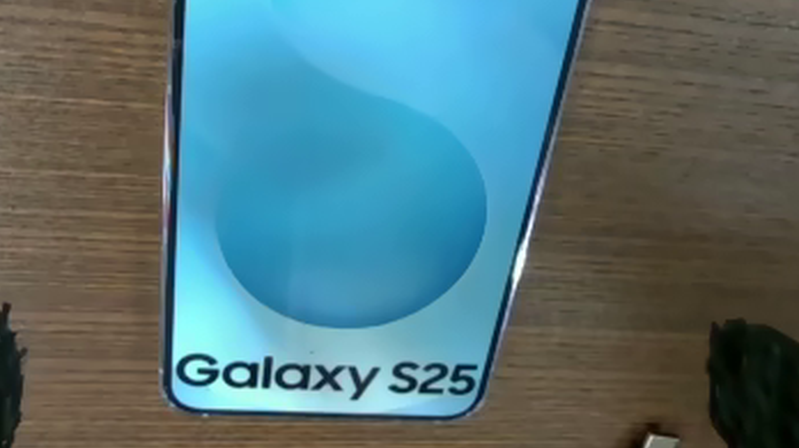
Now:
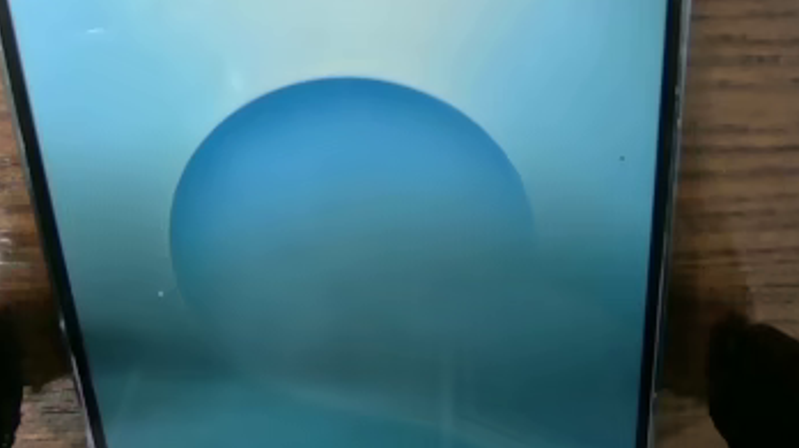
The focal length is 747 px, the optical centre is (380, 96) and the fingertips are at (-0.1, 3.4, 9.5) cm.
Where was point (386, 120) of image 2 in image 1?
out of view
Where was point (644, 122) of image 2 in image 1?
out of view
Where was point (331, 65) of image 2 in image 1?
out of view
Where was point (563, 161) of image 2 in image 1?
out of view
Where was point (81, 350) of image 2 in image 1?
[181, 31]
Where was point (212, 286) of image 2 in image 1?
out of view
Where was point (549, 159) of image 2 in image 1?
out of view
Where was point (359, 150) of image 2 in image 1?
out of view
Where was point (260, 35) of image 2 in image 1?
out of view
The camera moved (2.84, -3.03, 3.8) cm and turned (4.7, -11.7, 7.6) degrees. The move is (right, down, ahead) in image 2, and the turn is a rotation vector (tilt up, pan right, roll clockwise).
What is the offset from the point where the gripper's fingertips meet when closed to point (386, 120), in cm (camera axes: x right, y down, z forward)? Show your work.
Match in image 1: out of view, so can't triangulate
Depth by eye ≈ 7.9 cm
Right of the camera = (x - centre x) · depth / focal length = (386 - 380) · 7.9 / 747 = 0.1 cm
Down from the camera = (y - centre y) · depth / focal length = (120 - 96) · 7.9 / 747 = 0.3 cm
Offset = (right, down, depth) - fingertips = (0.1, 0.3, 7.9) - (-0.1, 3.4, 9.5) = (0.2, -3.1, -1.6) cm
Would closing now pinch that exact spot? no
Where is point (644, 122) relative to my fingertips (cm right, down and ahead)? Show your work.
Match in image 1: out of view, so can't triangulate
Depth by eye ≈ 8.0 cm
Right of the camera = (x - centre x) · depth / focal length = (644 - 380) · 8.0 / 747 = 2.8 cm
Down from the camera = (y - centre y) · depth / focal length = (122 - 96) · 8.0 / 747 = 0.3 cm
Offset = (right, down, depth) - fingertips = (2.8, 0.3, 8.0) - (-0.1, 3.4, 9.5) = (2.9, -3.1, -1.5) cm
Would closing now pinch that exact spot? no
